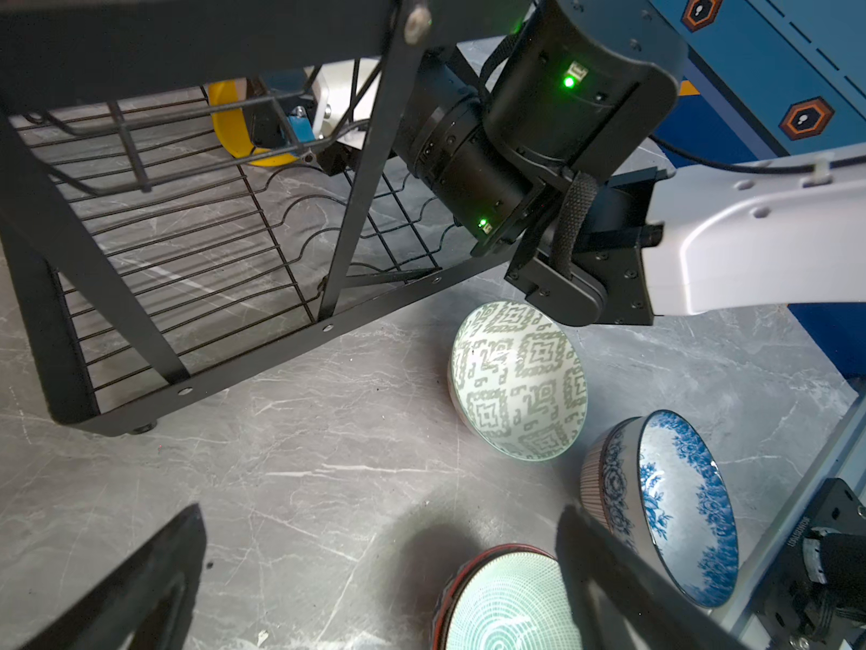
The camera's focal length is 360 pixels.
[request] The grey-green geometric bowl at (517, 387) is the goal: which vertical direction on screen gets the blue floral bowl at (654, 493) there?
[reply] up
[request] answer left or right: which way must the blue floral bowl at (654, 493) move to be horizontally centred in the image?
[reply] left
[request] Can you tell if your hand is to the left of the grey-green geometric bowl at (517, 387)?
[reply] yes
